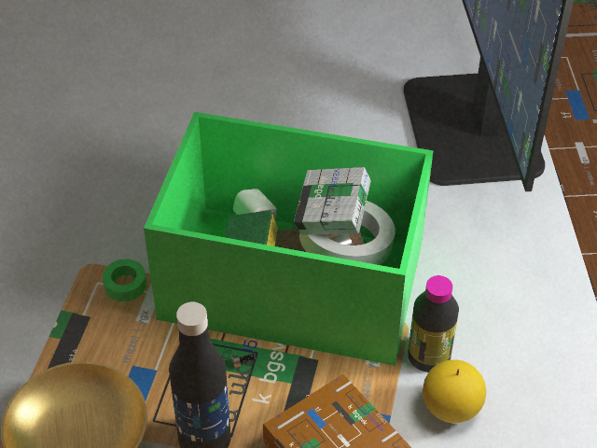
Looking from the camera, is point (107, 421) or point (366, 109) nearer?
point (107, 421)

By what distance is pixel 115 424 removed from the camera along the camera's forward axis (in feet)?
4.397

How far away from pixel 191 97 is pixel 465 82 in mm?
407

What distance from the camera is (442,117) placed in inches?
66.20

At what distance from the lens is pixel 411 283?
4.758ft

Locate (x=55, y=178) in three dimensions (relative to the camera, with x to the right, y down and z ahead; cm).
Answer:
(-33.5, -6.2, 161.0)

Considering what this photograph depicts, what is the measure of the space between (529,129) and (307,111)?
42.7cm

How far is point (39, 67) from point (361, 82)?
1.599 feet

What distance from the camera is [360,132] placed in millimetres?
1675

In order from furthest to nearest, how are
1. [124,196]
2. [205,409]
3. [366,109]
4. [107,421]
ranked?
[366,109]
[124,196]
[107,421]
[205,409]

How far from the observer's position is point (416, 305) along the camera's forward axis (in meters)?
1.339

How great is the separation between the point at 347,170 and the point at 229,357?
10.47 inches

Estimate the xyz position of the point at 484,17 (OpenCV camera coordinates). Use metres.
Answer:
(0.245, -0.272, 1.536)

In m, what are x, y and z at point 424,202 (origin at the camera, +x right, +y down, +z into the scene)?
(0.154, -0.027, 1.420)

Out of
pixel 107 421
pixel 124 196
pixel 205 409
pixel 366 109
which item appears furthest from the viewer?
pixel 366 109

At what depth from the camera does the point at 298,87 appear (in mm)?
1739

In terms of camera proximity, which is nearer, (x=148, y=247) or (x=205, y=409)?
(x=205, y=409)

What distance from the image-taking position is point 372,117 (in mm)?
1696

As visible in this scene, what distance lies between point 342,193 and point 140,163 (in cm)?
37.4

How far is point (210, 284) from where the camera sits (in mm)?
1368

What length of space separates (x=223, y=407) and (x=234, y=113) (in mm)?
569

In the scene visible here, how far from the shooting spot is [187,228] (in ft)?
4.890

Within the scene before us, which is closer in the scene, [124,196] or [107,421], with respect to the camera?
[107,421]
